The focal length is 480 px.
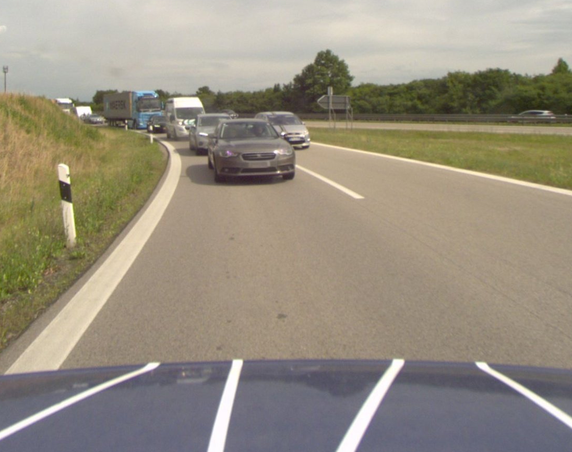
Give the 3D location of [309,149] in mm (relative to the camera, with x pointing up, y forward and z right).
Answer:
(3460, 21201, 967)

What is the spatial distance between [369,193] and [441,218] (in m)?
2.37

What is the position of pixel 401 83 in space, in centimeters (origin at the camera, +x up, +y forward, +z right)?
(2329, 7670, 1870)

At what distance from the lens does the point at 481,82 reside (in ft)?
206

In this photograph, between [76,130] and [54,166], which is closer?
[54,166]

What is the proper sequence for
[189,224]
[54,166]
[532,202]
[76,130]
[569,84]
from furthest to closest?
1. [569,84]
2. [76,130]
3. [54,166]
4. [532,202]
5. [189,224]

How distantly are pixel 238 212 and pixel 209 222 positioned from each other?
0.78 metres

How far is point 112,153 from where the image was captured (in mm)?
21498

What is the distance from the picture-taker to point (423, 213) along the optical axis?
8.12 metres

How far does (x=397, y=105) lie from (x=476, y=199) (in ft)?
209

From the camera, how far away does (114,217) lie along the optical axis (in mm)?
7954

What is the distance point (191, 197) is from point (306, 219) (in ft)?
10.1

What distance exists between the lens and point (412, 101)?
68.1 m

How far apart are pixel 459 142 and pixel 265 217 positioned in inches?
878

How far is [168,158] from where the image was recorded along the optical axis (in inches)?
724

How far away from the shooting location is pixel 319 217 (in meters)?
7.87

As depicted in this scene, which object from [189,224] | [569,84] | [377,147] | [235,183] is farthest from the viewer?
[569,84]

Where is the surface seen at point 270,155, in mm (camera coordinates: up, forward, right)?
(1542, 10336, -376)

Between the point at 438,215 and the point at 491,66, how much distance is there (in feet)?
211

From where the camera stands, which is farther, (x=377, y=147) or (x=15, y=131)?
(x=377, y=147)

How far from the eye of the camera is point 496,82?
62.2 meters

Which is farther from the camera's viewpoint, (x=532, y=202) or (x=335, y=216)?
(x=532, y=202)

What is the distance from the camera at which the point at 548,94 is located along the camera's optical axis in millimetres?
56159
